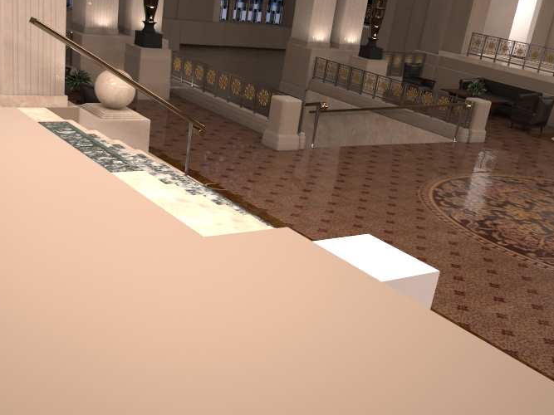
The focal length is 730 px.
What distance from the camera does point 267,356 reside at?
3741mm

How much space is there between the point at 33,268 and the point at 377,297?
214 cm

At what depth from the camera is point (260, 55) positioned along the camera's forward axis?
2649cm

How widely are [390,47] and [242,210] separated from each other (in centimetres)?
1624

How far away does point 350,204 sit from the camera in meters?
9.91

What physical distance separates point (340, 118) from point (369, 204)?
801cm

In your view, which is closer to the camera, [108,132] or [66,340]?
[66,340]

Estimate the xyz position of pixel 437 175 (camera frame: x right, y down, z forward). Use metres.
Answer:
(2.60, -0.50, 12.13)

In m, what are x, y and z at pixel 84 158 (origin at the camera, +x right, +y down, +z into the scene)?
(-1.76, -0.45, 6.72)

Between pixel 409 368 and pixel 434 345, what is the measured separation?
359 mm

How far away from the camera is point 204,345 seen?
3.75 metres

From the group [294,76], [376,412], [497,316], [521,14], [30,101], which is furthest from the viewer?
[521,14]

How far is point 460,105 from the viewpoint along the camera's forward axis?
1471 centimetres

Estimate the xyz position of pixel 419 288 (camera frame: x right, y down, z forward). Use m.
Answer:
(1.10, 0.63, 5.65)

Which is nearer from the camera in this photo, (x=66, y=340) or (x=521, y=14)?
(x=66, y=340)

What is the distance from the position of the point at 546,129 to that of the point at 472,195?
777cm

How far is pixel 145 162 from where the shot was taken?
785 cm

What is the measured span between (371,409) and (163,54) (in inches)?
477

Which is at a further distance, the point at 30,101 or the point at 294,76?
the point at 294,76

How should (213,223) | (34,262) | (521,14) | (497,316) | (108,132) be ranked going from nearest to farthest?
(34,262) → (213,223) → (497,316) → (108,132) → (521,14)

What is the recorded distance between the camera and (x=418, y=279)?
5.59 m

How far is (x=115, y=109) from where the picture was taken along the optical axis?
9324 mm

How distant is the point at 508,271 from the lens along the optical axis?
8311 mm
